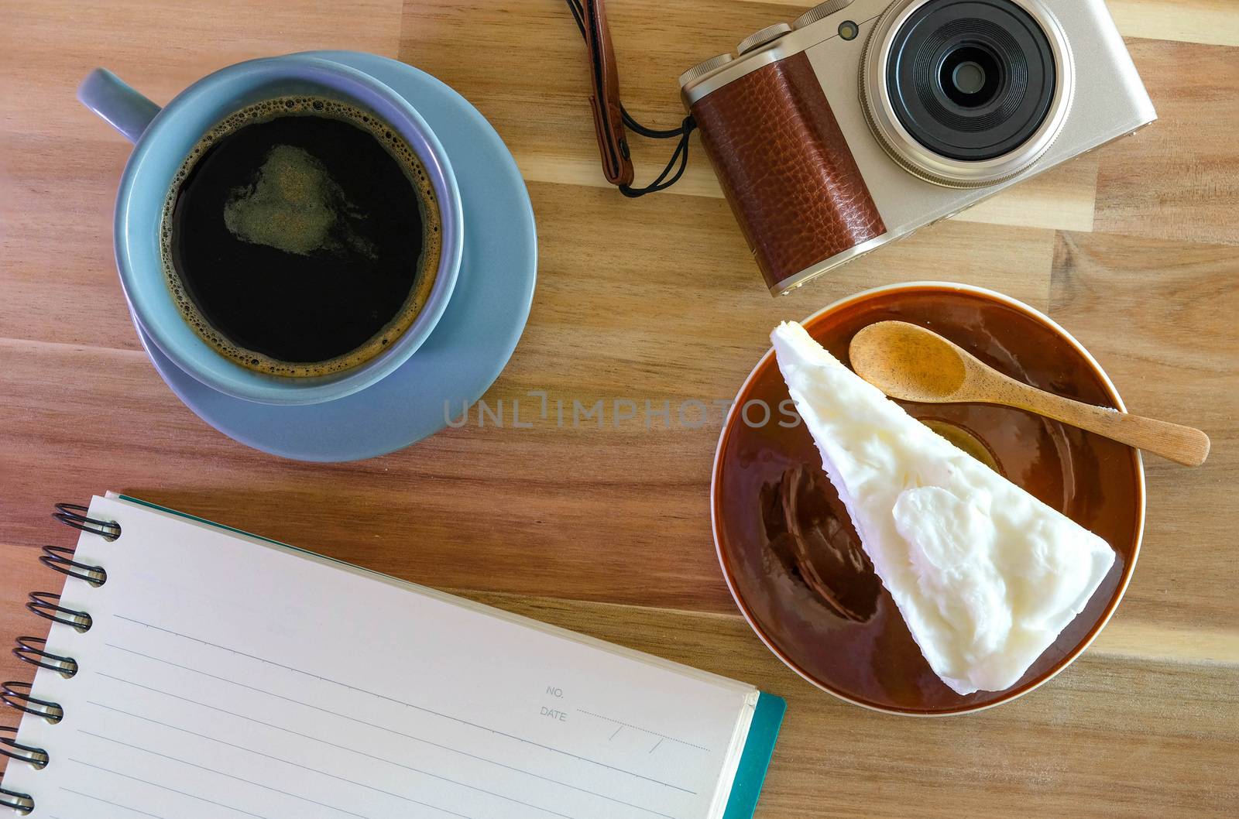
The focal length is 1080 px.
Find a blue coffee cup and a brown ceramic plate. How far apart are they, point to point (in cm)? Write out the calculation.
Blue coffee cup: at (164, 166), depth: about 28.7 cm
Brown ceramic plate: at (821, 543), depth: about 32.1 cm
Gap in the image plane: about 20.9 cm
Depth gap = 32.1 - 28.7 = 3.4 cm
Straight-line distance = sqrt(gap in the image plane^2 + depth gap^2) = sqrt(20.9^2 + 3.4^2) = 21.2 cm
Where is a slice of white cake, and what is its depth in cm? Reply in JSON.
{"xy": [942, 527], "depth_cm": 28.5}
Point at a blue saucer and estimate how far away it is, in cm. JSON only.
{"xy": [458, 330], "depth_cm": 31.2}
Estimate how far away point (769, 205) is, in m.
0.312
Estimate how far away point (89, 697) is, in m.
0.338
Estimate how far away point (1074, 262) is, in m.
0.340
